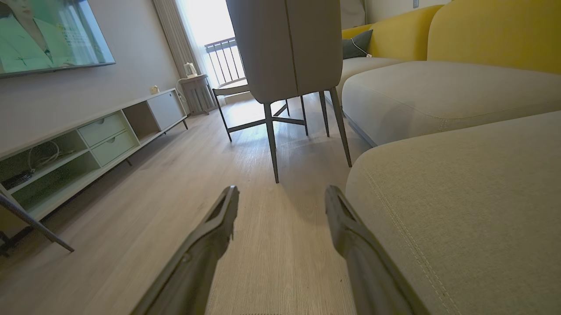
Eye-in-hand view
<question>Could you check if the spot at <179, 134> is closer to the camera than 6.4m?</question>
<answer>yes</answer>
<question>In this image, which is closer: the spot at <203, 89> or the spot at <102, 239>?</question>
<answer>the spot at <102, 239></answer>
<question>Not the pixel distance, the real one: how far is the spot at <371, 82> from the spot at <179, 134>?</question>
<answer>2.24m</answer>
